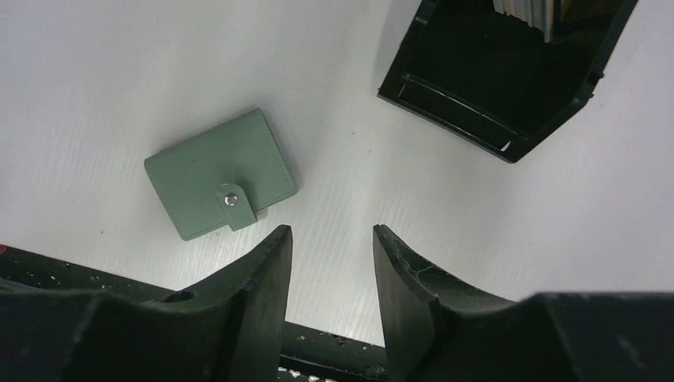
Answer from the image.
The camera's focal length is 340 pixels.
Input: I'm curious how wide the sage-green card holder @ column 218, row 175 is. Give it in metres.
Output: 0.103 m
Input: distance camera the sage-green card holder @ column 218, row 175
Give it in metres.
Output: 0.275 m
